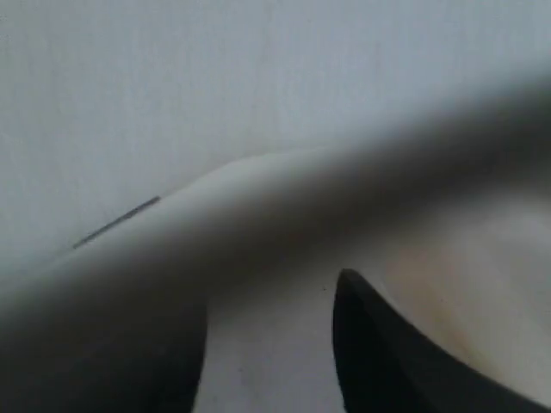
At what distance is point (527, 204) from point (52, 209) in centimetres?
14.9

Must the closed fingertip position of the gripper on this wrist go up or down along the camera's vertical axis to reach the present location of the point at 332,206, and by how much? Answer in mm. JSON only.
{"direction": "up", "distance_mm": 26}

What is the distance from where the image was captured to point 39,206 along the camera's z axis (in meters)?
0.120

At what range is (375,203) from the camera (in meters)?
0.137

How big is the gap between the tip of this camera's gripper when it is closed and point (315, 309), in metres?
0.023

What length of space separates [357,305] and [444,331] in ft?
0.201

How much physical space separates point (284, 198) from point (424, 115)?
0.052 meters

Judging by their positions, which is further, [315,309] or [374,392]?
[315,309]

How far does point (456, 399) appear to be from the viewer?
0.063m

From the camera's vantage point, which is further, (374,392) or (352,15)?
(352,15)

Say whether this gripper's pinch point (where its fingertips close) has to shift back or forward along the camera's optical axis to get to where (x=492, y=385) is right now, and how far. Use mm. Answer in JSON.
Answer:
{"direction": "back", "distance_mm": 52}

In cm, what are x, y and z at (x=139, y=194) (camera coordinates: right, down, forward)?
(-3.9, 0.1, 12.3)

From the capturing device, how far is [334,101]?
130 millimetres

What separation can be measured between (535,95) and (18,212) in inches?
6.38

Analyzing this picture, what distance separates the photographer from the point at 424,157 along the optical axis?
0.137 metres

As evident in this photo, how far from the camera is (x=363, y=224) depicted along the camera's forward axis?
137mm

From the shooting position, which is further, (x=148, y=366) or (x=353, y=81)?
(x=353, y=81)

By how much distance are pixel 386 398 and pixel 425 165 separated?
0.254 ft

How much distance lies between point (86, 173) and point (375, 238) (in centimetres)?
9.0

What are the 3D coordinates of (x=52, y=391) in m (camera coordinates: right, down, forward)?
(-0.033, 0.030, 0.063)

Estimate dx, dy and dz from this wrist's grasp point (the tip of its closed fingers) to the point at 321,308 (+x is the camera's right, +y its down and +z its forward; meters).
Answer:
(0.016, 0.007, 0.017)

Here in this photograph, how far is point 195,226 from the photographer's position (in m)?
0.125

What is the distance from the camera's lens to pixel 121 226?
123mm

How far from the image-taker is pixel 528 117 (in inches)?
5.51

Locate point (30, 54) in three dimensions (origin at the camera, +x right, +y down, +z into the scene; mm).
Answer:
(-66, -37, 117)
